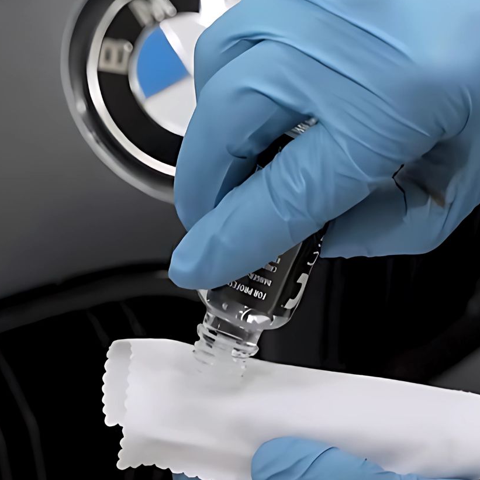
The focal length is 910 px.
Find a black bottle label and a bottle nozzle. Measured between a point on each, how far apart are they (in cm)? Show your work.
Black bottle label: at (282, 270), depth ≈ 23.1 cm
Bottle nozzle: at (224, 343), depth ≈ 23.3 cm
Difference across the image ≈ 2.4 cm
Depth difference = 23.3 - 23.1 = 0.2 cm
Distance = √(difference across the image² + depth difference²) = √(2.4² + 0.2²) = 2.4 cm
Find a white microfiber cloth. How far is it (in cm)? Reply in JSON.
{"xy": [286, 408], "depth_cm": 23.4}
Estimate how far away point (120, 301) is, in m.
0.247
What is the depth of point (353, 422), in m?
0.233
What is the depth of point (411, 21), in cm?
20.8
